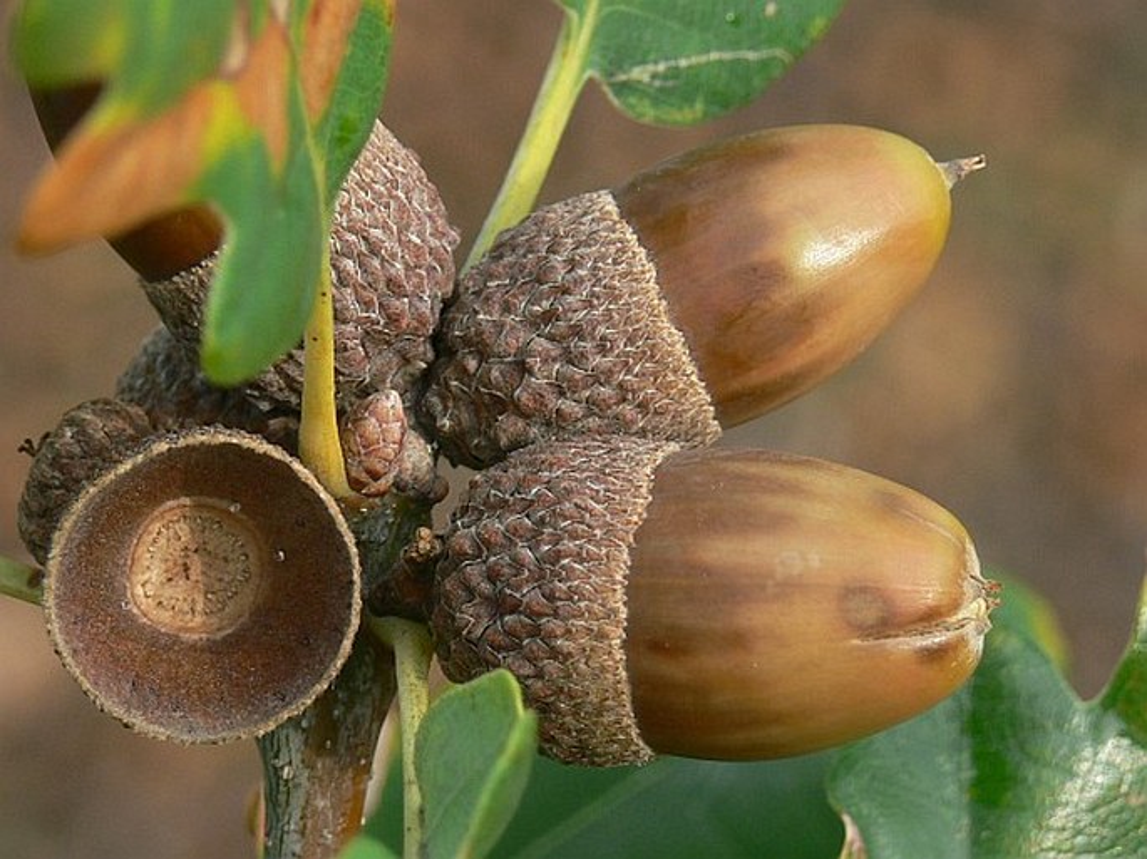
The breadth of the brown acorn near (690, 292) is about 13 millimetres.
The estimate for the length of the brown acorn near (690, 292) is 30 millimetres.
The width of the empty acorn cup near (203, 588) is 15 millimetres.
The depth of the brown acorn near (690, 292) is 137 millimetres.
